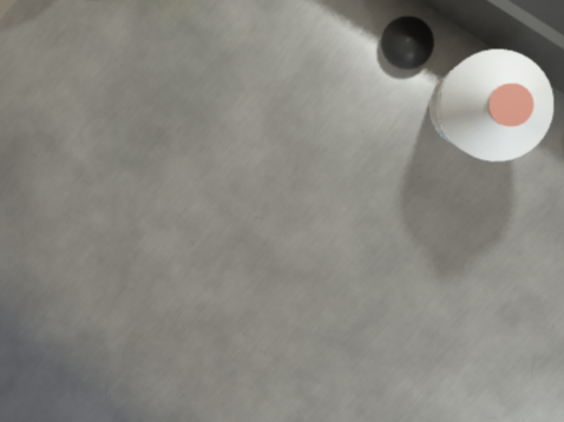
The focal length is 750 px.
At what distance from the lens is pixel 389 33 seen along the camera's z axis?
0.755 meters

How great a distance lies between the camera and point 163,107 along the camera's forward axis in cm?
85.3

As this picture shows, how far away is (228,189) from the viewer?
853mm

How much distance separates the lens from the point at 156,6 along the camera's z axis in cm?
83.8

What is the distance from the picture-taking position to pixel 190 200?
862mm

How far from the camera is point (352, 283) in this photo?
846mm

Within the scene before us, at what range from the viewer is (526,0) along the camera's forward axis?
77.1 cm
